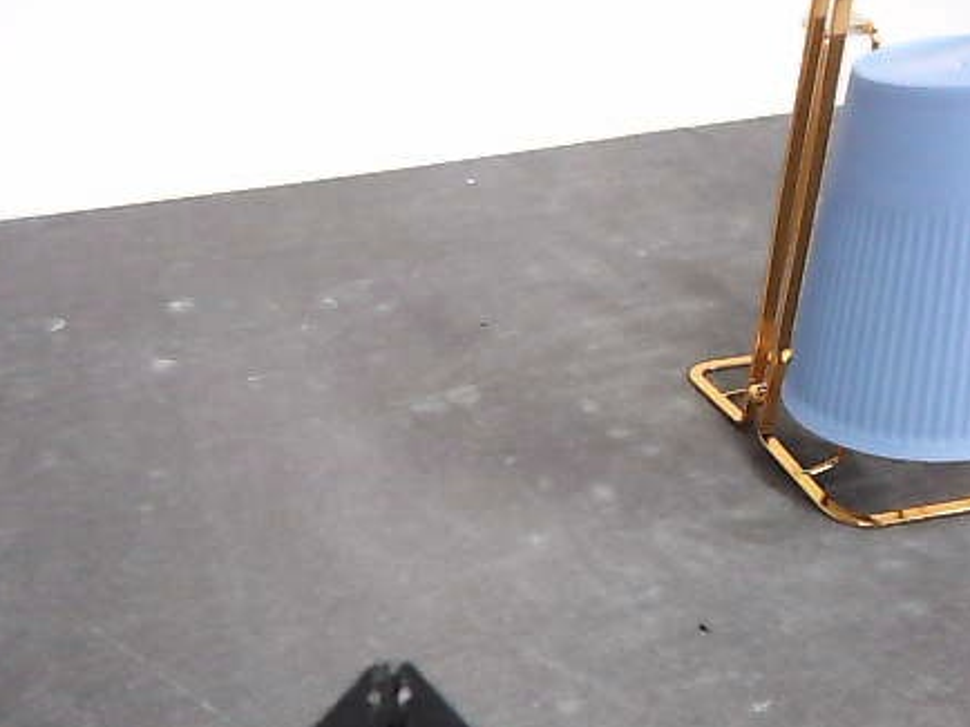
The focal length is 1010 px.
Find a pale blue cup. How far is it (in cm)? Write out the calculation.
Pixel: (926, 345)
Edge pixels: (919, 460), (942, 40)
Apparent span = √((942 - 919)² + (460 - 40)²) = 421 px
True span ≈ 12.2 cm
Depth = focal length · true span / apparent span = 1010 · 12.2 / 421 = 29.3 cm
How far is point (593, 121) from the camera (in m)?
0.756
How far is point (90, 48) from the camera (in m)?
0.652
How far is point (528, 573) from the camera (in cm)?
34.3
